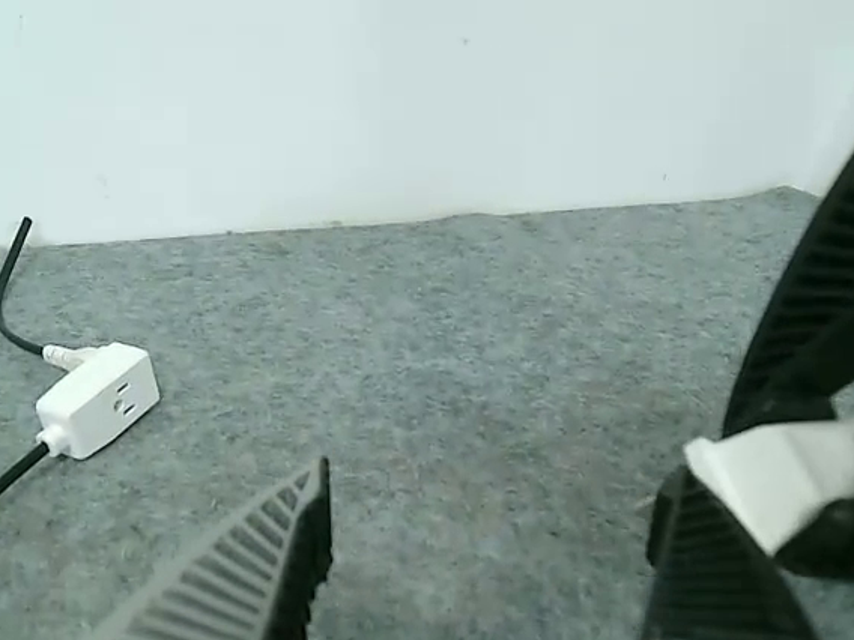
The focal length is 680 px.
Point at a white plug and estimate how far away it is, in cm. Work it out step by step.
Position in the image: (109, 391)
Opposite edges: (47, 444), (148, 356)
Apparent size = √((148 − 47)² + (444 − 356)²) = 134 px
Real size ≈ 5.6 cm
Depth = focal length × real size / apparent size = 680 × 5.6 / 134 = 28.4 cm
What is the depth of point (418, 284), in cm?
45.0
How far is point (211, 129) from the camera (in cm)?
42.8
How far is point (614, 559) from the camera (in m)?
0.29
